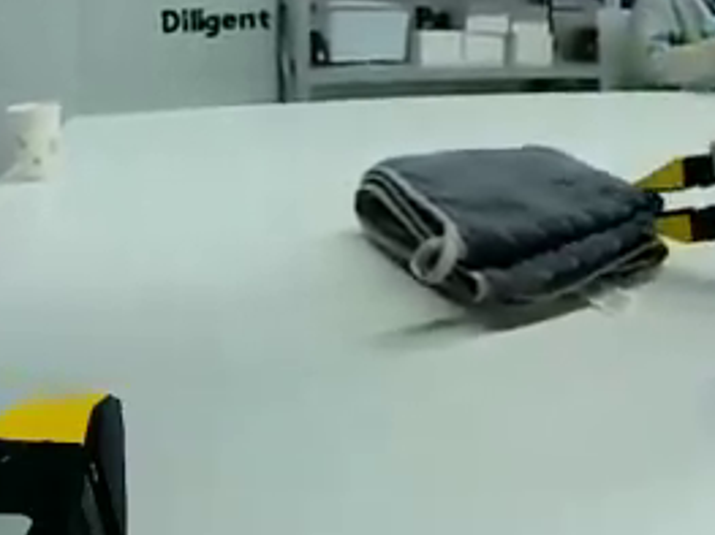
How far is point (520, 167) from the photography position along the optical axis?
41.3 cm

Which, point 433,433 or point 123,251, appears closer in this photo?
point 433,433

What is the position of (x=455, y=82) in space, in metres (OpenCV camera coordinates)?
(0.497, -0.946, 2.826)

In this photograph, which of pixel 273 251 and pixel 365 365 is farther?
pixel 273 251

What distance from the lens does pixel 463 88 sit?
2.864 metres

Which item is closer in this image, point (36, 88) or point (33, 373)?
point (33, 373)

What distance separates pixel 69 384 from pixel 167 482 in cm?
9.3

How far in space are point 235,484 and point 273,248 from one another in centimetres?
24.9

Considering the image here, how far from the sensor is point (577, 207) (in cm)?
35.4

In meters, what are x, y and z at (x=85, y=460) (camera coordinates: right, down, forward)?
(-0.049, 0.036, 0.091)

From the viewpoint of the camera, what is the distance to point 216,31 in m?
2.508

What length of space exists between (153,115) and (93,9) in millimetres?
1720

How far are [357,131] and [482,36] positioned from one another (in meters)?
1.994

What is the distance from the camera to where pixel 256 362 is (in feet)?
0.994

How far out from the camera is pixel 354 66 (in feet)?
7.686

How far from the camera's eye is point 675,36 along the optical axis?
1.434 meters

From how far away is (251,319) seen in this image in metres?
0.344
